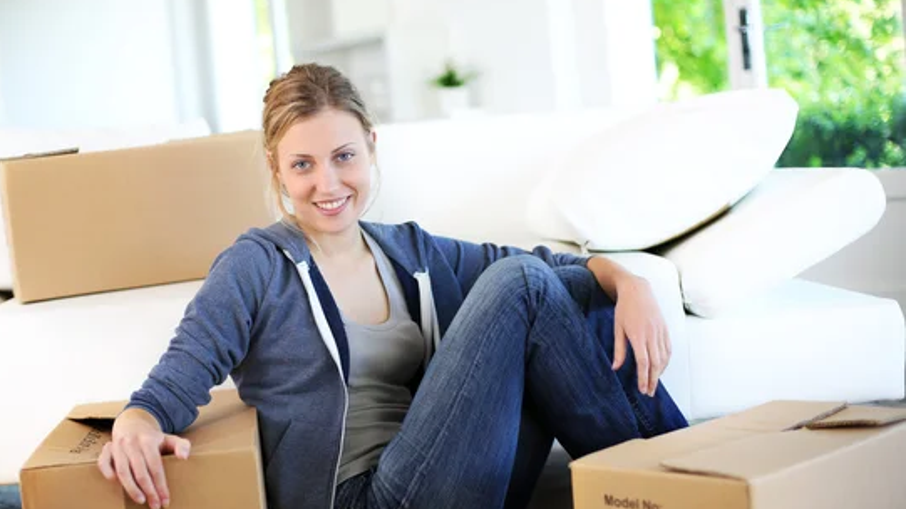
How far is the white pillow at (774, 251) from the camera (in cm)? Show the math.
Opposite edges: (680, 287), (875, 174)
Real size ≈ 36.4 cm
Apparent size = sqrt((875 - 680)^2 + (287 - 174)^2) = 225 px
Focal length ≈ 1270 px
Depth = focal length * real size / apparent size = 1270 * 36.4 / 225 = 205.5 cm
